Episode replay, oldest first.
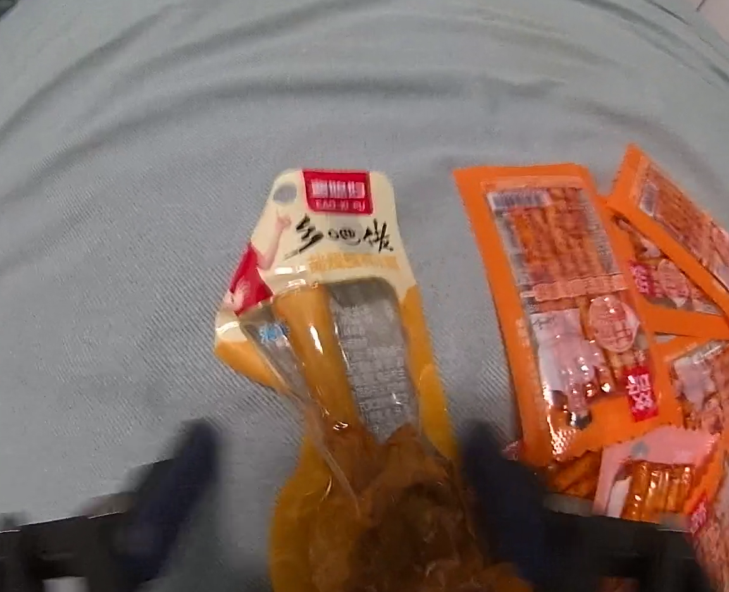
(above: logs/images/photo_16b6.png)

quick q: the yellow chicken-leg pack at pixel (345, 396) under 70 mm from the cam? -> No
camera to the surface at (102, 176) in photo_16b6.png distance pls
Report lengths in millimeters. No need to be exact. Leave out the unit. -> 145
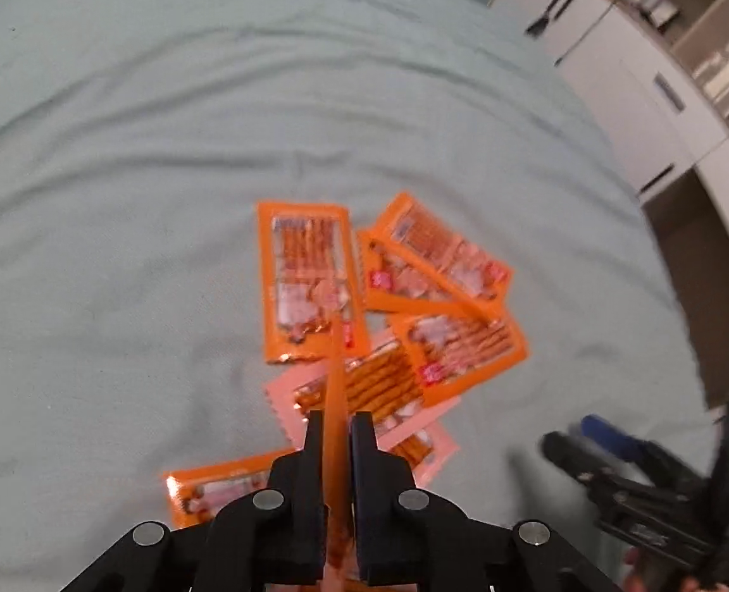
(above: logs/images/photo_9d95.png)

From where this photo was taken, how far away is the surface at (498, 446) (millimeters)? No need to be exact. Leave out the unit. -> 248
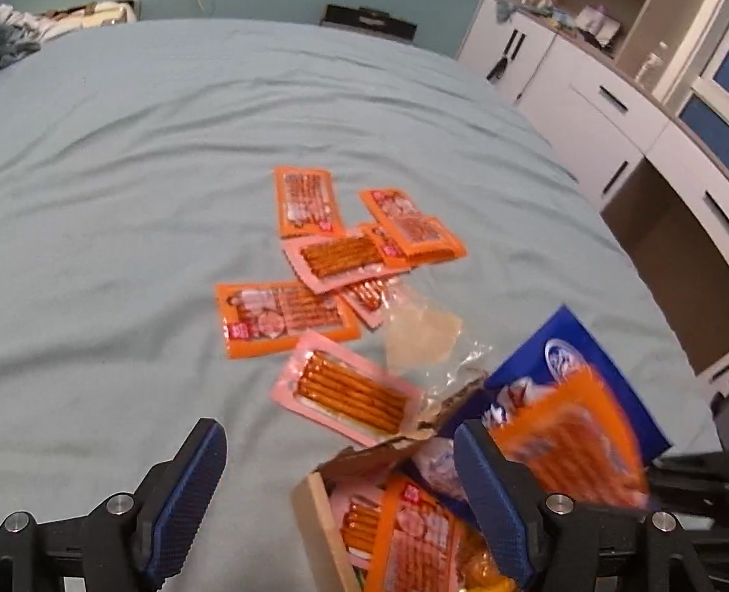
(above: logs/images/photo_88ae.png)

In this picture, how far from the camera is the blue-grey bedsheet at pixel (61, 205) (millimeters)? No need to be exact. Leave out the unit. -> 299
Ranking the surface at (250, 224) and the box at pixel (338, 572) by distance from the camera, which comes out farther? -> surface at (250, 224)
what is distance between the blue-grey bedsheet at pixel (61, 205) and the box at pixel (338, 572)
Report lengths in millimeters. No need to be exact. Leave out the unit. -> 397
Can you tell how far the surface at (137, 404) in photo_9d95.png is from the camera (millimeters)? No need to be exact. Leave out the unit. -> 175
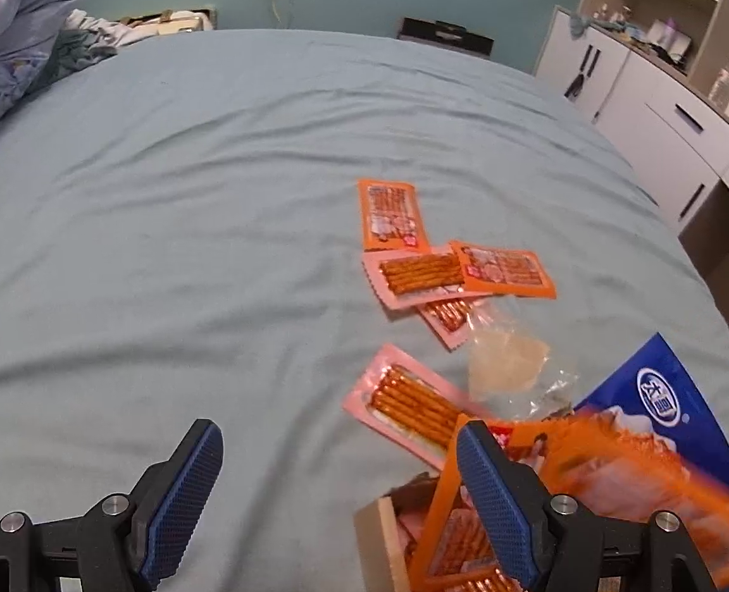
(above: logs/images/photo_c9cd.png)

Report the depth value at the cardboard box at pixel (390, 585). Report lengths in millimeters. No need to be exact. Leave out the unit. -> 152
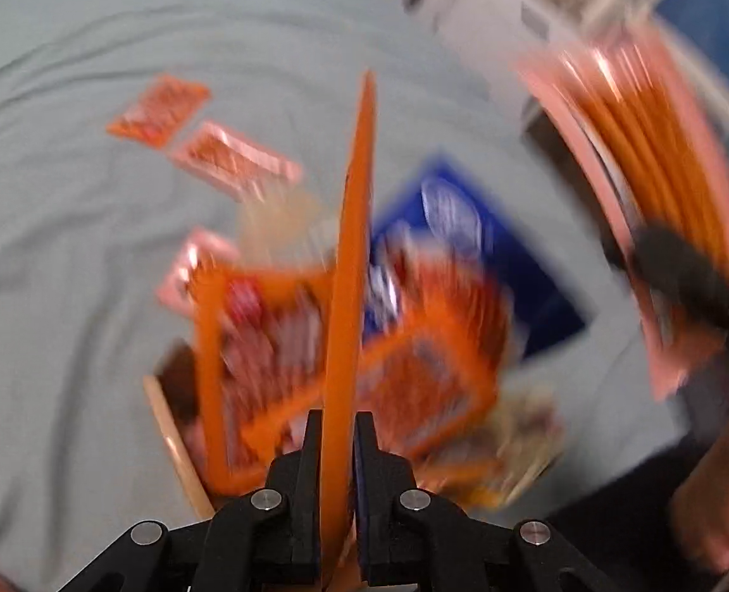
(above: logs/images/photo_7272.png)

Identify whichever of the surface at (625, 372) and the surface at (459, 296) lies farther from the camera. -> surface at (625, 372)
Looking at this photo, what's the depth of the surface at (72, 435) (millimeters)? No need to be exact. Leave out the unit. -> 174
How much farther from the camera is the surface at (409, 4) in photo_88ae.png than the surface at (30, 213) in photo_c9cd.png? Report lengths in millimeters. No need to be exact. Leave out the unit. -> 1247
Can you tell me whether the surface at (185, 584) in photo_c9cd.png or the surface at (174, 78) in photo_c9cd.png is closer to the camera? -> surface at (185, 584) in photo_c9cd.png
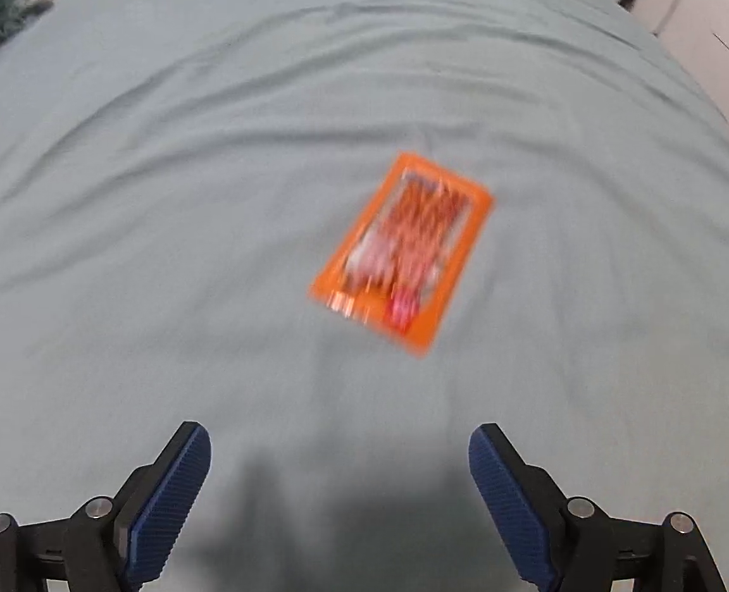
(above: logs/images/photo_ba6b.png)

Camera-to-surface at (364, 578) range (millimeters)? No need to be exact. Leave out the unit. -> 141
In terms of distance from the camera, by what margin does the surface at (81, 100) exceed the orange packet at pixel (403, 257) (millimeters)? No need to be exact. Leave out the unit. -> 42
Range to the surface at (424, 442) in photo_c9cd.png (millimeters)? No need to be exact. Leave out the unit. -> 259
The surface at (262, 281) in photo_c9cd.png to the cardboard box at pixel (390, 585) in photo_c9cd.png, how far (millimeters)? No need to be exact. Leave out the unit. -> 244
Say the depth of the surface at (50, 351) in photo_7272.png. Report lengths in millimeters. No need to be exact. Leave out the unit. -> 188
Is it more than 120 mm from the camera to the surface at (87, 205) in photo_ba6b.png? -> Yes
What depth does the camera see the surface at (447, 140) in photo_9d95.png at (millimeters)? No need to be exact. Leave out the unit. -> 365
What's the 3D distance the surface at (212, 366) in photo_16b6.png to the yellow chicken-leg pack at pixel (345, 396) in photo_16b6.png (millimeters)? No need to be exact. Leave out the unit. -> 47
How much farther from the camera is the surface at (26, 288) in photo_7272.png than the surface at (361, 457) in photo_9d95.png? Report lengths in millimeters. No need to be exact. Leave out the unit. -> 103
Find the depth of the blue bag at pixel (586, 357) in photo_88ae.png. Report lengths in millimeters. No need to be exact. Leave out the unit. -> 161
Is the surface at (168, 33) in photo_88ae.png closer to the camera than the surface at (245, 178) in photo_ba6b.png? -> No
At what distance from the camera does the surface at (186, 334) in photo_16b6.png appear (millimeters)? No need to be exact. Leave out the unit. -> 120
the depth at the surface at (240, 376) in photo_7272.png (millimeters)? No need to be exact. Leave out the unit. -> 129
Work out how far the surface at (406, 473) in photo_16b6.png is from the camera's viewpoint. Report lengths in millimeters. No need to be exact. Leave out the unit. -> 89
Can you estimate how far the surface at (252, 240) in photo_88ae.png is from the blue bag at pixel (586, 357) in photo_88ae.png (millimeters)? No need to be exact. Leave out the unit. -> 287
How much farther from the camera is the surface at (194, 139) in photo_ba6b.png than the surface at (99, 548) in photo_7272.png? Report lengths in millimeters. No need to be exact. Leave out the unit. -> 82
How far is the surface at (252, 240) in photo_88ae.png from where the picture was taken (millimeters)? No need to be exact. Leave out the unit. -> 344
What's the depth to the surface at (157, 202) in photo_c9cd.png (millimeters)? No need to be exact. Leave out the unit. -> 353
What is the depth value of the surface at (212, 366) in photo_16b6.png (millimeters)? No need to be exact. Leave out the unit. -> 117
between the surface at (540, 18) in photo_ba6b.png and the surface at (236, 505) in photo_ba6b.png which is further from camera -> surface at (540, 18) in photo_ba6b.png
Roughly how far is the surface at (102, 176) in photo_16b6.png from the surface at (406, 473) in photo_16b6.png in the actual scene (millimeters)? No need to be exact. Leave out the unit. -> 173
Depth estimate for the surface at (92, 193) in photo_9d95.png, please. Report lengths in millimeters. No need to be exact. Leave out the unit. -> 209
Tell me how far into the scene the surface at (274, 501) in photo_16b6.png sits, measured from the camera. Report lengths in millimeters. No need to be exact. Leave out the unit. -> 103
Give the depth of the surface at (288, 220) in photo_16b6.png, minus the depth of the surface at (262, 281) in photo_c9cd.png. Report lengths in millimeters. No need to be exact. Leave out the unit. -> -199
